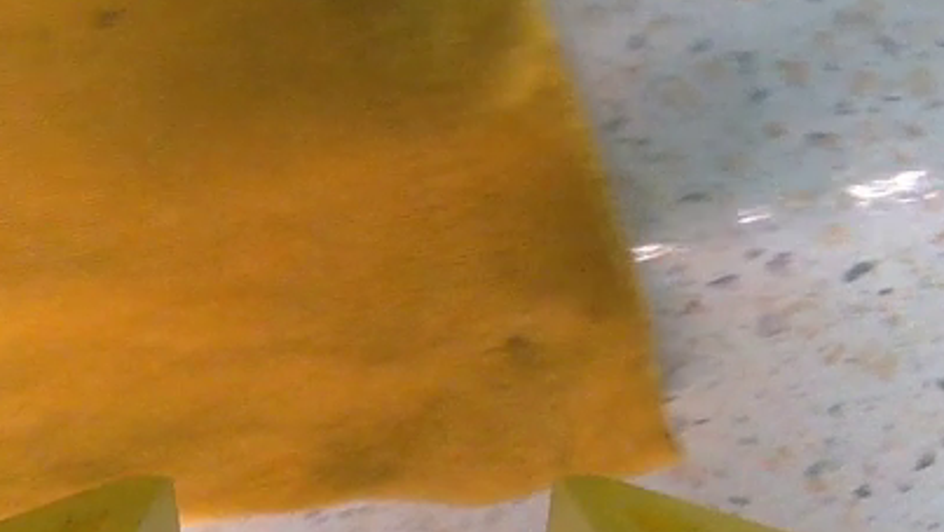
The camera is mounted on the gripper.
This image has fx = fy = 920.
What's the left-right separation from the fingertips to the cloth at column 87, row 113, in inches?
1.4 inches left

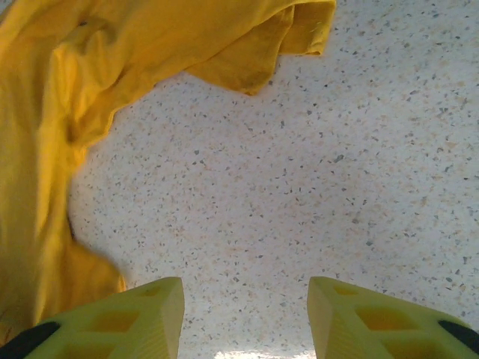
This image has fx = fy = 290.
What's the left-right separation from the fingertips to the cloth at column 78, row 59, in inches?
5.3 inches left

